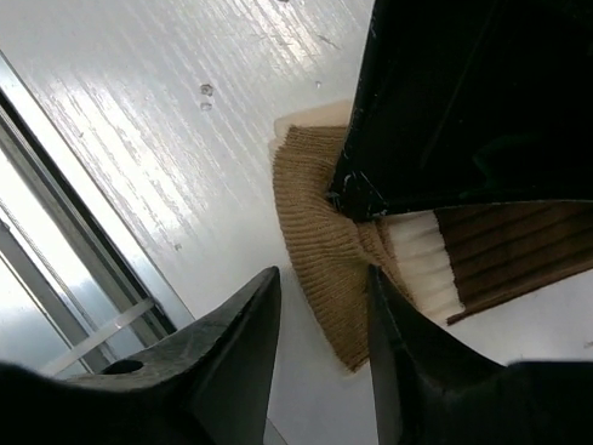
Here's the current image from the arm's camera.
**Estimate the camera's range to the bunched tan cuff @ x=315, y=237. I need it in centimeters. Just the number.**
14.6

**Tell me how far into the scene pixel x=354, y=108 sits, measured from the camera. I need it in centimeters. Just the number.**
12.1

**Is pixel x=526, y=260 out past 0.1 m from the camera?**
yes

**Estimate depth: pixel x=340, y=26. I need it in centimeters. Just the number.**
15.5

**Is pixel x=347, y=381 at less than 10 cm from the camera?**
no

